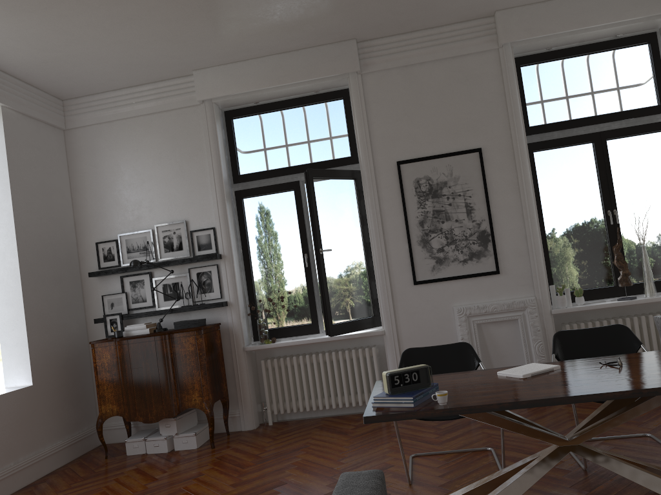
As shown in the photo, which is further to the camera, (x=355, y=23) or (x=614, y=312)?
(x=614, y=312)

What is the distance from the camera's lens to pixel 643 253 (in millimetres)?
5766

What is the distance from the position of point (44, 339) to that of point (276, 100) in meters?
3.57

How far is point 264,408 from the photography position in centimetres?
646

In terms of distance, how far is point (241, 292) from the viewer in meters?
6.44

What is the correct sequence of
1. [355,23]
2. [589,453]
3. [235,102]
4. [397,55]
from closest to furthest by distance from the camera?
[589,453] → [355,23] → [397,55] → [235,102]

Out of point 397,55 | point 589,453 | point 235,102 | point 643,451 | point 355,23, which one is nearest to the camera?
point 589,453

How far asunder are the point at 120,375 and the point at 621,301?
16.7 ft

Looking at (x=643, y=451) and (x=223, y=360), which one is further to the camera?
(x=223, y=360)

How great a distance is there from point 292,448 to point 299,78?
378 cm

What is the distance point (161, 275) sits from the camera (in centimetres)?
645

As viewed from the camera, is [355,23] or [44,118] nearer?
[355,23]

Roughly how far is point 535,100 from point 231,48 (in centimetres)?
326

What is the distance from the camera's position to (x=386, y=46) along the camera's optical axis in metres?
6.07

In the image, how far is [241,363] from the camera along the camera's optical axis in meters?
6.26

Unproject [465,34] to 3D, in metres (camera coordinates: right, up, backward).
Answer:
(1.41, 2.35, -5.96)

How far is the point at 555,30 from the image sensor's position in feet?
18.8

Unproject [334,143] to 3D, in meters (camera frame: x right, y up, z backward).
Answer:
(0.04, 1.32, -6.48)

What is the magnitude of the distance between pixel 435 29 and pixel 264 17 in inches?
72.7

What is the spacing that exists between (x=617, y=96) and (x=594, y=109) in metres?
0.26

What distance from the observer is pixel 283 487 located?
14.1 feet

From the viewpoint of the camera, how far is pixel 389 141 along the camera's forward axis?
6097mm

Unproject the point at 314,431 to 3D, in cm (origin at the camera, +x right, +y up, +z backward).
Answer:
(-16, -175, -582)
